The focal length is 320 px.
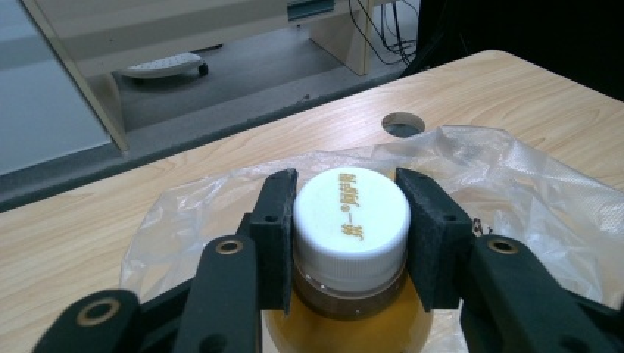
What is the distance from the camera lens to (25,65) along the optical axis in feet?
3.192

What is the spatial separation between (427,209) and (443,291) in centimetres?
1.9

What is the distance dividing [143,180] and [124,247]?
0.267 ft

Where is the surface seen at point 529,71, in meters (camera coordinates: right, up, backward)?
(0.302, 0.147, -0.442)

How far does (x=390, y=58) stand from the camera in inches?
66.86

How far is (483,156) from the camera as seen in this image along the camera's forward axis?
214 mm

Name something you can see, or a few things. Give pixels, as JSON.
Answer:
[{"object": "clear plastic bag", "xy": [517, 183]}, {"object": "white screw cap", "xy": [351, 211]}]

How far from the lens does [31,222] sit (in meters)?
0.294

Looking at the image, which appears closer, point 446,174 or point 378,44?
point 446,174

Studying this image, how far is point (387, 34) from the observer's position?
1.663 metres

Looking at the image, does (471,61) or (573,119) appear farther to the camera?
(471,61)

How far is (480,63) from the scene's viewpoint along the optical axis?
0.463 metres

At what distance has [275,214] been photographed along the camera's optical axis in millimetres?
76

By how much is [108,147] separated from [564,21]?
1.712 meters

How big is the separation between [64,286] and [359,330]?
273 millimetres

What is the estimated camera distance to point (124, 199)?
1.012 feet

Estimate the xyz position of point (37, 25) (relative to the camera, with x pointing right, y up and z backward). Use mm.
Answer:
(-811, 446, -937)

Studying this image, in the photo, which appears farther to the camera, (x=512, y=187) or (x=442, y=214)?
(x=512, y=187)
